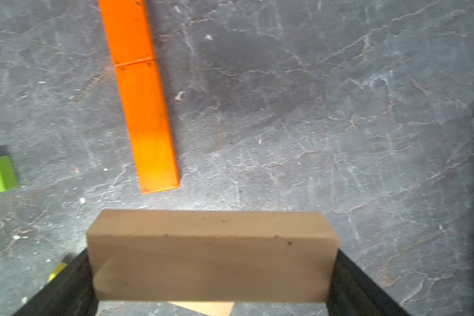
The physical length of the plain tan wooden block at 160,254 comes to roughly 8.9 cm.
The plain tan wooden block at 160,254 appears at a camera distance of 8.2 cm.
